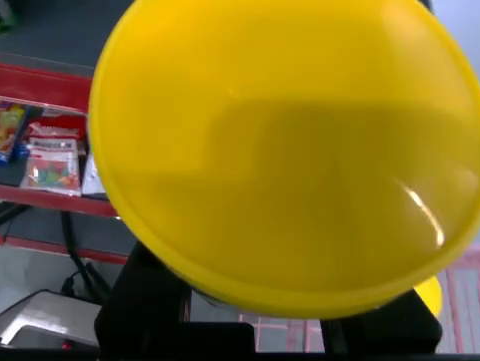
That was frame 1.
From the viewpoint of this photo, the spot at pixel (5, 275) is 1010 mm away.
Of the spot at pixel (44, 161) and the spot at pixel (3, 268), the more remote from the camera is the spot at pixel (3, 268).
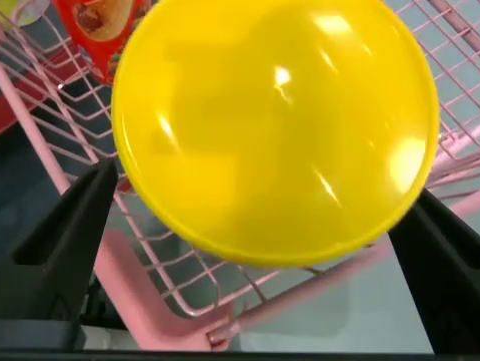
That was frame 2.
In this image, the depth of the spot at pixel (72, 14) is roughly 195 mm.
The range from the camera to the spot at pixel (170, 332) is 154 mm.
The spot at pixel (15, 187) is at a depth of 787 mm.
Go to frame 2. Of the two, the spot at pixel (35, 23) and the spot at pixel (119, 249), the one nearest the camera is the spot at pixel (119, 249).
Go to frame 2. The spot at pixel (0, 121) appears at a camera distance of 422 mm.
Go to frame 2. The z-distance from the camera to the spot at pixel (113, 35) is 215 mm.
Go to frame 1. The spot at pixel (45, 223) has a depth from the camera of 1016 mm.
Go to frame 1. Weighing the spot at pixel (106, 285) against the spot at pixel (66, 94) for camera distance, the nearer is the spot at pixel (66, 94).
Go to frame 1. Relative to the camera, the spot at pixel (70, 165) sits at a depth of 667 mm.
